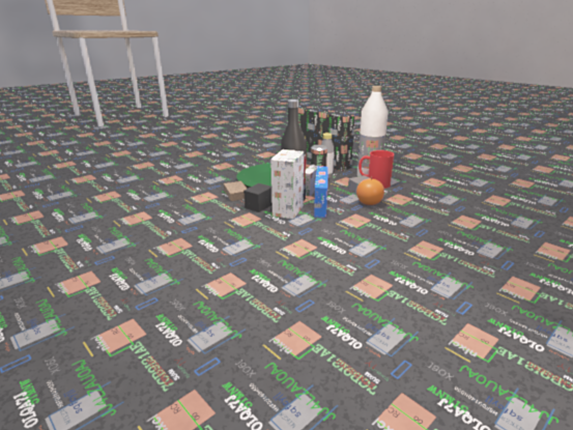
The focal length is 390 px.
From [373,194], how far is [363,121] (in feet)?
1.036

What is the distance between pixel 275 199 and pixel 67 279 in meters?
0.533

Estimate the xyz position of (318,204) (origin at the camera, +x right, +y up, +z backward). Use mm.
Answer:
(91, 30, -1096)

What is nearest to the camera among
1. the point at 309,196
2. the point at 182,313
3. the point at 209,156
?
the point at 182,313

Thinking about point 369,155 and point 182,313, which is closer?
point 182,313

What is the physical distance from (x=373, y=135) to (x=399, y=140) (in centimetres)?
60.9

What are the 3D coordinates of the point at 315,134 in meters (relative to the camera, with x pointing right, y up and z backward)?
(0.113, 0.314, -1.507)

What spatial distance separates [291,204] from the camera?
3.566 ft

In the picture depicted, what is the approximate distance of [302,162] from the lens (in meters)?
1.110

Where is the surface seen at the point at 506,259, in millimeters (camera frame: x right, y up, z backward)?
(517, -104, -897)

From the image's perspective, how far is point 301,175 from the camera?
1.118m

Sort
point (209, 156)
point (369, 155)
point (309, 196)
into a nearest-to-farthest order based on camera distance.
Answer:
point (309, 196) → point (369, 155) → point (209, 156)

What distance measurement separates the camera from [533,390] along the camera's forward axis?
1.869ft

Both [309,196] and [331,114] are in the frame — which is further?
[331,114]

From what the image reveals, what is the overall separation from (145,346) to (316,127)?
1.057m

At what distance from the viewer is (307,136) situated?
154.4 cm

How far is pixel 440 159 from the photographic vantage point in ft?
5.236

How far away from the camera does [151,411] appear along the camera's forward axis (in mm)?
554

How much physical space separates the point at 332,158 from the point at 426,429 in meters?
0.994

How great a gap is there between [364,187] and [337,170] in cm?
34.1

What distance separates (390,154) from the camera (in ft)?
4.297

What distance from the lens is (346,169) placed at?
147.8 centimetres
